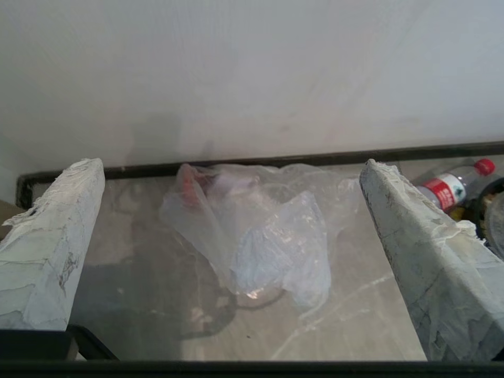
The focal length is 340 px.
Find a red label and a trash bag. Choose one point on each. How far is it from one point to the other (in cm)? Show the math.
Red label: pixel (437, 185), depth ≈ 63.3 cm
Trash bag: pixel (227, 219), depth ≈ 68.4 cm
Gap in the image plane ≈ 39.7 cm
Depth gap = 68.4 - 63.3 = 5.1 cm
Distance = √(gap in the image plane² + depth gap²) = √(39.7² + 5.1²) = 40.0 cm
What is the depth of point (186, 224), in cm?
68.9
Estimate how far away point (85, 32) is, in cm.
35.1
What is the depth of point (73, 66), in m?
0.401
